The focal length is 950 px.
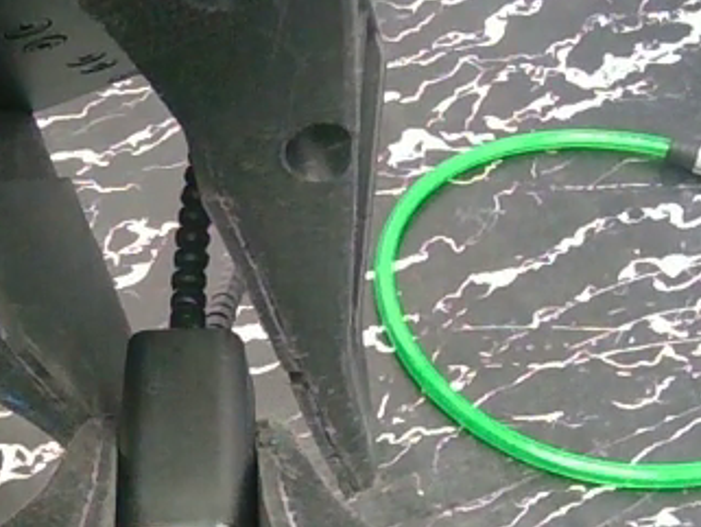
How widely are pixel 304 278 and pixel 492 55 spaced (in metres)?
0.650

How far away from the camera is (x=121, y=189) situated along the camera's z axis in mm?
661

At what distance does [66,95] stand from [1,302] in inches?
1.71

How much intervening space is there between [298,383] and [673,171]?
58.1 cm

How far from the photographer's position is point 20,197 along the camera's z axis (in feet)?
0.472

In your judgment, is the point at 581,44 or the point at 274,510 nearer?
the point at 274,510

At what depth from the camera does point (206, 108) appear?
9.7 centimetres

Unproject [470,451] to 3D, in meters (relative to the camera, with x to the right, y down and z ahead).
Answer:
(0.065, 0.106, 0.544)

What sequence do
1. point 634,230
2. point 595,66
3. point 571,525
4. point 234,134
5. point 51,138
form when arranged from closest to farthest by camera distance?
point 234,134, point 571,525, point 634,230, point 51,138, point 595,66

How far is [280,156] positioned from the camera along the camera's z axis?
10.7 centimetres

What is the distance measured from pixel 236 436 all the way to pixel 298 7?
70 millimetres

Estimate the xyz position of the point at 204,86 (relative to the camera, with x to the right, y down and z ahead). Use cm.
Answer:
(-1.5, -1.7, 9.2)

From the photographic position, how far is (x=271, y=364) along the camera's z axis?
22.70 inches

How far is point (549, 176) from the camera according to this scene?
67.2 centimetres

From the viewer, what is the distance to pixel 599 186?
66.7 cm

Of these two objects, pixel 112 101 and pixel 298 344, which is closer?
pixel 298 344

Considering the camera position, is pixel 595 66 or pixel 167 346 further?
pixel 595 66

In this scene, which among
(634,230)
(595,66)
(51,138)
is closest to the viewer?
(634,230)

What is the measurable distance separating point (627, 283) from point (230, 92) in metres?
0.555

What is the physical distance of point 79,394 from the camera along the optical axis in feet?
0.454

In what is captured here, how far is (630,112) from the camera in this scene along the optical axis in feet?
2.329

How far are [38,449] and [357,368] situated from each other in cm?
44.0

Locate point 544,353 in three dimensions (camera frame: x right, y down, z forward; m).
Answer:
(0.113, 0.054, 0.585)
